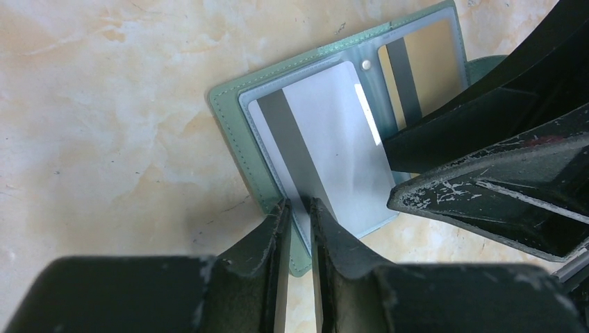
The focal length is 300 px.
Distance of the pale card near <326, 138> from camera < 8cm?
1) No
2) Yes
1) No
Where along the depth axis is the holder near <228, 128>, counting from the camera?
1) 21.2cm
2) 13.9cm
2) 13.9cm
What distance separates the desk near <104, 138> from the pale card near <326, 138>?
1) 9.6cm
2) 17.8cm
1) 9.6cm
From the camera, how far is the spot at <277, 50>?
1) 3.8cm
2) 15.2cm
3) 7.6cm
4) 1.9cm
2) 15.2cm
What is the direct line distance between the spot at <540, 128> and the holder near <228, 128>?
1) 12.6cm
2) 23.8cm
1) 12.6cm
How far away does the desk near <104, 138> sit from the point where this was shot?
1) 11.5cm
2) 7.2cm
1) 11.5cm
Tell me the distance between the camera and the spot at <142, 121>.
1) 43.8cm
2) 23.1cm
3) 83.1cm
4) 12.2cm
4) 12.2cm
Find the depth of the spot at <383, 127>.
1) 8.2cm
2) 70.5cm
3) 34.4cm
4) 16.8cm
4) 16.8cm
